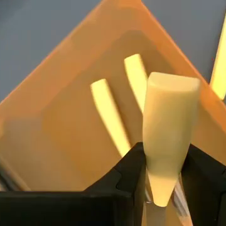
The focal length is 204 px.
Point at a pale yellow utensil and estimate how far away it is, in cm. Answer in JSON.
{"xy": [164, 128], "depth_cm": 8.2}
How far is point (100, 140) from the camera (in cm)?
23.0
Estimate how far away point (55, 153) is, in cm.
23.8
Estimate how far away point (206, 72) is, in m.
0.21
